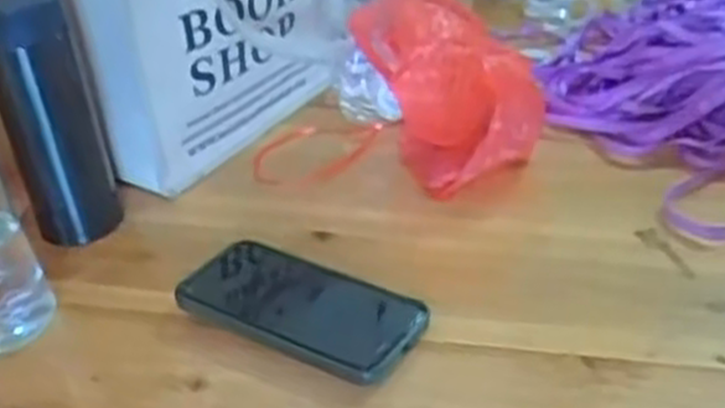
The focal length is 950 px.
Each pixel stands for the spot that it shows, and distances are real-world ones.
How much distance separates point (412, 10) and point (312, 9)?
0.458ft

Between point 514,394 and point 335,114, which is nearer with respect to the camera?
point 514,394

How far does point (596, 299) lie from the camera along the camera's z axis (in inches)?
24.74

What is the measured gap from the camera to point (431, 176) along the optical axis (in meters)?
0.785

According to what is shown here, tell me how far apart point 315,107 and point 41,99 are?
0.910ft

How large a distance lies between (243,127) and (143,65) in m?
0.131

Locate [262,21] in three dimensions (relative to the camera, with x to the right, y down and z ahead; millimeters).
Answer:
(-84, -154, 802)

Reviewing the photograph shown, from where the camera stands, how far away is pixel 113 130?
2.493 feet

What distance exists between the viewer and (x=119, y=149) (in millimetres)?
772

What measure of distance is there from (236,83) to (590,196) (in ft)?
1.018

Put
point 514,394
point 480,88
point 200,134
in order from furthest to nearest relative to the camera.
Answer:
point 200,134 → point 480,88 → point 514,394

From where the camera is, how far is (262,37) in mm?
801

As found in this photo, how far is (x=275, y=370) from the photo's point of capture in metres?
0.610

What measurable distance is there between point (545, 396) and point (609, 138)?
0.999 feet

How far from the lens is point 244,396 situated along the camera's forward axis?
1.936ft

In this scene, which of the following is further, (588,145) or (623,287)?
(588,145)

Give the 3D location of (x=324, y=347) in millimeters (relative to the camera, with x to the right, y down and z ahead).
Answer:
(-24, 89, 590)

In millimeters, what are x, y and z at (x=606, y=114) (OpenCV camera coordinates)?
(210, -77, 807)

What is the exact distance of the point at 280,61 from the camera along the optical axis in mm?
830

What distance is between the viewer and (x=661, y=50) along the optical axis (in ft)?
2.627

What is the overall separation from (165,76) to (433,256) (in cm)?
26.1

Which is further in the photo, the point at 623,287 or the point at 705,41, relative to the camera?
the point at 705,41

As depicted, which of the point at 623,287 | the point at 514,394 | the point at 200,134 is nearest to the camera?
the point at 514,394
